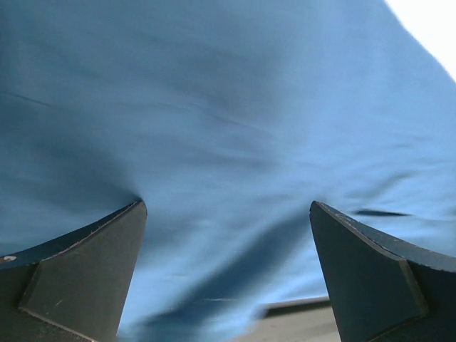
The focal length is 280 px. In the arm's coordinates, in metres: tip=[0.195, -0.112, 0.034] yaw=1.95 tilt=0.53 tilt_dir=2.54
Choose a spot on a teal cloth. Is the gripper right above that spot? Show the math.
Teal cloth: pixel (214, 107)
Going straight down, the gripper lands at: (215, 191)
Error right in the image: about 0.002 m
Error up in the image: about 0.050 m
Image right, in the arm's axes = (cos(yaw), sin(yaw)) = (cos(1.95), sin(1.95)) = (-0.370, 0.929)
Image up, in the arm's axes = (-sin(yaw), cos(yaw)) = (-0.929, -0.370)
Move = error right * image right + error up * image up = 0.002 * (-0.370, 0.929) + 0.050 * (-0.929, -0.370) = (-0.047, -0.017) m
Target = tip + move = (0.195, -0.112) + (-0.047, -0.017) = (0.148, -0.129) m
Length of the move = sqrt((-0.047)^2 + (-0.017)^2) = 0.050 m
Lined up (within 0.02 m)? 0.050 >= 0.02, so no
